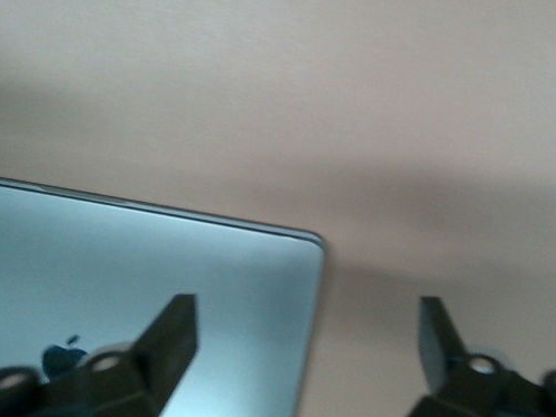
Question: How big is the sideways gap from the hand to the laptop seen at (80,268), and which way?
Answer: Should be 151mm left.

Question: Give the along-axis distance from the fingertip plane to the laptop seen at (80,268).
Answer: About 105mm, forward only.

